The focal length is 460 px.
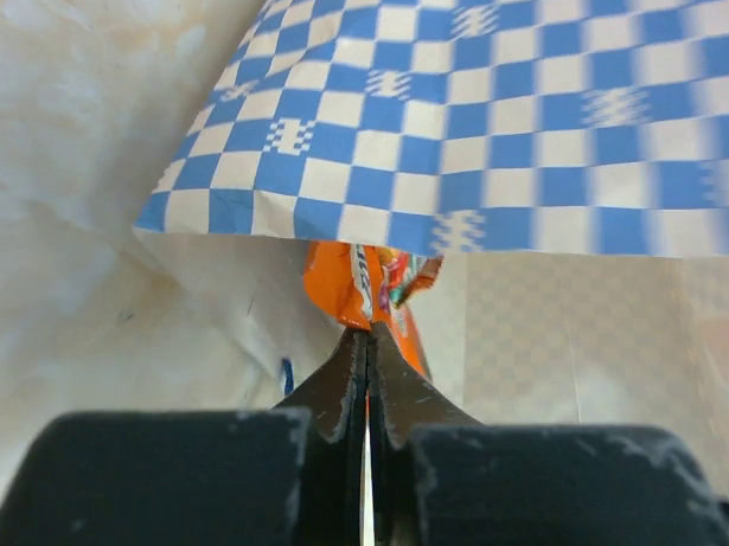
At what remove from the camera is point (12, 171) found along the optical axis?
12.3 cm

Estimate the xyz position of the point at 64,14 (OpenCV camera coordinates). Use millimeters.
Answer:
(-88, -76, 135)

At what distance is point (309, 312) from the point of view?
0.768 feet

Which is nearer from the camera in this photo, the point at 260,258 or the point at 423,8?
the point at 423,8

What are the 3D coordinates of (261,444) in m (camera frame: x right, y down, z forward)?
(-0.007, 0.012, 0.033)

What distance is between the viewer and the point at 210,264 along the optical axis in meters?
0.181

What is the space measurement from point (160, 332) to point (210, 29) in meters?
0.119

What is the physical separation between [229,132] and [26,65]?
0.057 m

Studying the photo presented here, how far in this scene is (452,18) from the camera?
14.0cm

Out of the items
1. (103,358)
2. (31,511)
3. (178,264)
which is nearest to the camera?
(31,511)

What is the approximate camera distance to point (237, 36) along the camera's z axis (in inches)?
7.59

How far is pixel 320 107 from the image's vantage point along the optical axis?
130mm

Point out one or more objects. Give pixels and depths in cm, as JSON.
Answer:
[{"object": "orange pouch", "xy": [363, 283], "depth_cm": 14.4}]

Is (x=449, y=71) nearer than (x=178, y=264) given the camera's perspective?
Yes

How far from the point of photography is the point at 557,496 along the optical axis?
30 mm

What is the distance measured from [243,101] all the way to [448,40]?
6.4cm

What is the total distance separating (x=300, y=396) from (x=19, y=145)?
0.352 ft

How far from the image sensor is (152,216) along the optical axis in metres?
0.131
